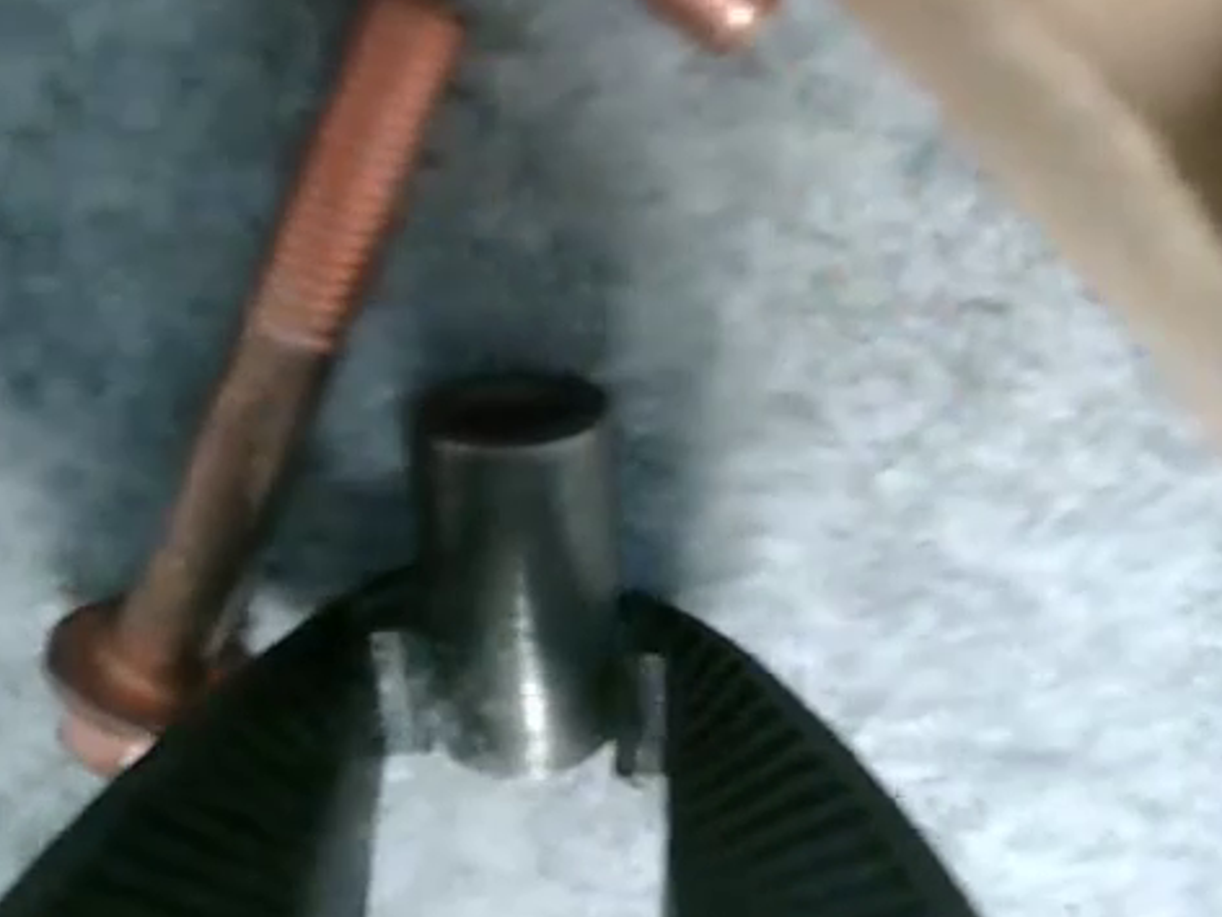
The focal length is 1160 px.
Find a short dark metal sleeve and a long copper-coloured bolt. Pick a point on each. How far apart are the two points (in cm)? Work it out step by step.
Short dark metal sleeve: pixel (519, 524), depth ≈ 9.7 cm
Long copper-coloured bolt: pixel (278, 358), depth ≈ 10.2 cm
Difference in the image plane ≈ 2.5 cm
Depth difference = 10.2 − 9.7 = 0.5 cm
Straight-line distance = √(difference in the image plane² + depth difference²) = √(2.5² + 0.5²) = 2.5 cm
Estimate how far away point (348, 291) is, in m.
0.101
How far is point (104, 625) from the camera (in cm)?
11.3
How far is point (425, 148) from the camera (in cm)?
10.2
